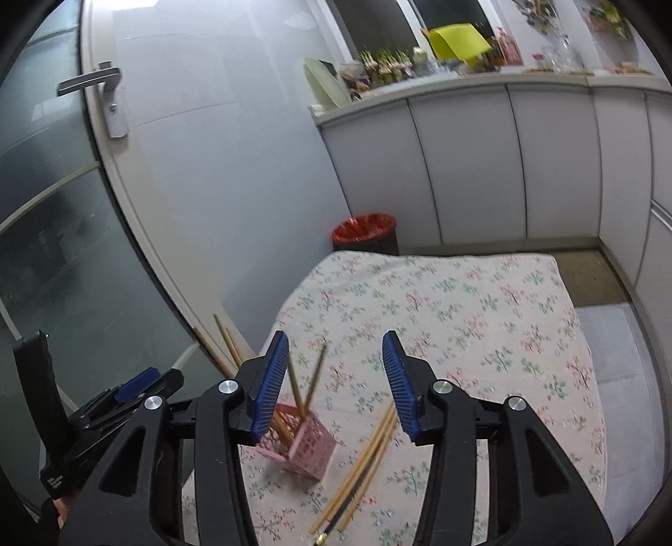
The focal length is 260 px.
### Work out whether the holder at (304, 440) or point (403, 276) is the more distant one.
Point (403, 276) is deeper.

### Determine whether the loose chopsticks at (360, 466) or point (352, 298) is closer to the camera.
It's the loose chopsticks at (360, 466).

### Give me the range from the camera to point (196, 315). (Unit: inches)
I'd estimate 16.0 inches.

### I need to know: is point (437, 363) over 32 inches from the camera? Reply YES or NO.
NO.

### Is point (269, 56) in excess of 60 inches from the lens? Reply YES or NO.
NO.

